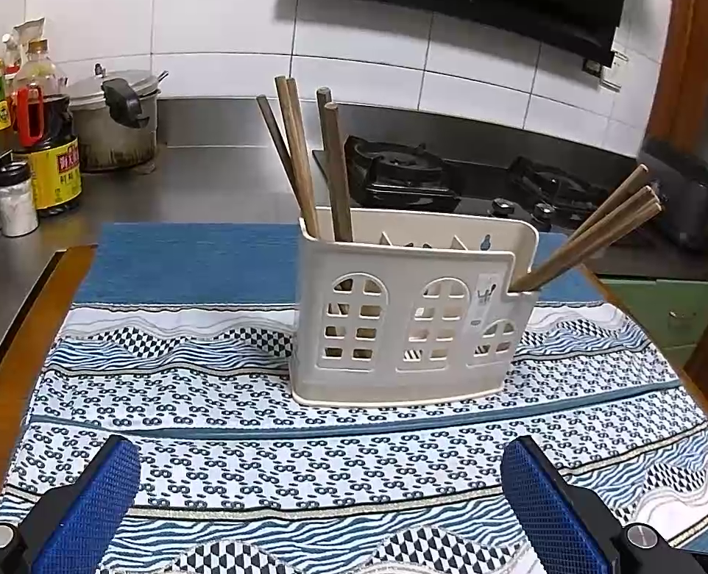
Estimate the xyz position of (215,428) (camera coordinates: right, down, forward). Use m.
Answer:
(-0.101, 0.103, 0.311)

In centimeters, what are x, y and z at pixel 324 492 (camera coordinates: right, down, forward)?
(-1.8, 14.0, 28.7)

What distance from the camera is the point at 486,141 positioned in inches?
44.97

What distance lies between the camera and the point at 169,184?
76.5 centimetres

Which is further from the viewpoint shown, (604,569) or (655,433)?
(655,433)

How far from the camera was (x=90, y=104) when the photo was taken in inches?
26.78

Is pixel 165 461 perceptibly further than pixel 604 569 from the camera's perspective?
Yes

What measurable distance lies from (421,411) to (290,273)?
231mm

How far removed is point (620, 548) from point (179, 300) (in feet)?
1.463

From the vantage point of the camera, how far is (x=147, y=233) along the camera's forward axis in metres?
0.528

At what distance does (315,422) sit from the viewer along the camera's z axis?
33.2 centimetres

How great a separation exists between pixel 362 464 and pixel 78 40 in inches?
41.65

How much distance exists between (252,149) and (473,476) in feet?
2.909

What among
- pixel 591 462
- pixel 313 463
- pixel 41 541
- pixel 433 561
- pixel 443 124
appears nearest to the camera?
pixel 41 541

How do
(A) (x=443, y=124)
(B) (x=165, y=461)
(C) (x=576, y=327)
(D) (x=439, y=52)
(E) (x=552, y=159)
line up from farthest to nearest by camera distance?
(E) (x=552, y=159) → (A) (x=443, y=124) → (D) (x=439, y=52) → (C) (x=576, y=327) → (B) (x=165, y=461)

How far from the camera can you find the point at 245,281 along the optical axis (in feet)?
1.603

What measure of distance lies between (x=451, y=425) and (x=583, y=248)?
0.574 feet

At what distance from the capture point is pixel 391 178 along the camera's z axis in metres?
0.856

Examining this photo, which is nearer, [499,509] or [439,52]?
[499,509]

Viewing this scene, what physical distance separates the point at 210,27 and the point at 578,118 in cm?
104.0

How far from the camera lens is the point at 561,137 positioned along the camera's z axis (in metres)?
1.187

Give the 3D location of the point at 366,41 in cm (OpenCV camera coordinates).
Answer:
(3.9, -58.2, 96.5)

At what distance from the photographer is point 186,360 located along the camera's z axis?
14.26 inches
